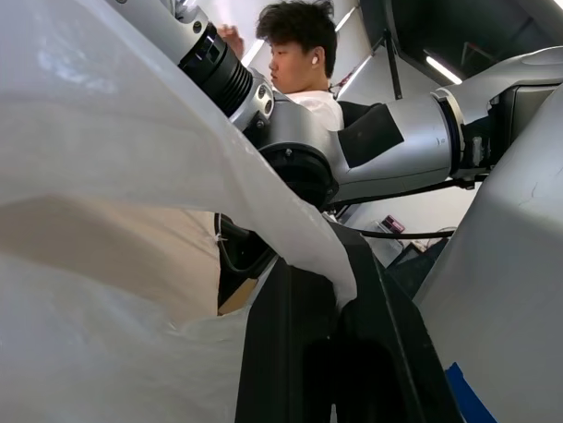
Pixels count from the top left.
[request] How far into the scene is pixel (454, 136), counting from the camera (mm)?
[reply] 252
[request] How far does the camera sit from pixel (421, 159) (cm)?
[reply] 25.9
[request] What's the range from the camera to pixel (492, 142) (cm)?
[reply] 25.2
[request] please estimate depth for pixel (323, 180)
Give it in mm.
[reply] 256
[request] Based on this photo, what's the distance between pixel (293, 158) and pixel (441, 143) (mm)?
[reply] 106
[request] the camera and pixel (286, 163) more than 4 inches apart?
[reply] yes
